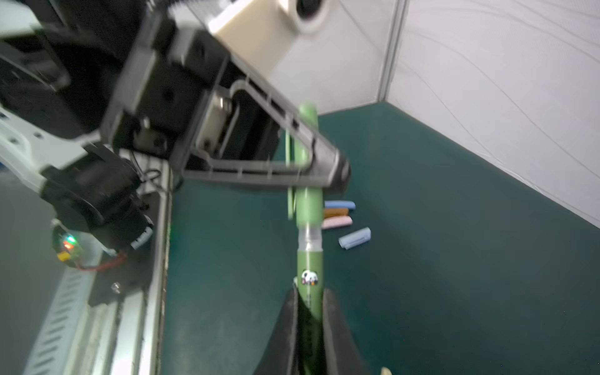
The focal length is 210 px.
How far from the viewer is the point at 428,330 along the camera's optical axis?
0.269 m

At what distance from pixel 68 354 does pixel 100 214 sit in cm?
15.1

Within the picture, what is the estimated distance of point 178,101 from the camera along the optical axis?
103 millimetres

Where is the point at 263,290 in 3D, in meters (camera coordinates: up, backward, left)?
(-0.148, -0.303, 0.068)

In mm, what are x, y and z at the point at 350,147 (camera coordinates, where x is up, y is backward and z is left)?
(85, -571, -107)

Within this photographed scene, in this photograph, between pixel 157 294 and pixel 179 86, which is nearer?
pixel 179 86

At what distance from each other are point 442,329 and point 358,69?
2.292 ft

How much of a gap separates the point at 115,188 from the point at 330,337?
0.347m

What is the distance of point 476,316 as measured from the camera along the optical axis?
0.281 m

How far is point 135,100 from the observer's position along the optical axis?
9.1 centimetres

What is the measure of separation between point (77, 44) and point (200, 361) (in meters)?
0.297

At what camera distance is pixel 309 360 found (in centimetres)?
8.1

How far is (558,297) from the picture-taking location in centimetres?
29.7

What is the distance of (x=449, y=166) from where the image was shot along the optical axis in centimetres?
51.3

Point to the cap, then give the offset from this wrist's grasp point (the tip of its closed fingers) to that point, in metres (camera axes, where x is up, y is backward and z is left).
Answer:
(306, 201), offset (0.042, 0.001, 0.001)

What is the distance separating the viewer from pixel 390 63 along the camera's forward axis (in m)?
0.736

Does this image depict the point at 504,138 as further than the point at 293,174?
Yes

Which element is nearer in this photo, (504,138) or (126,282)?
(126,282)
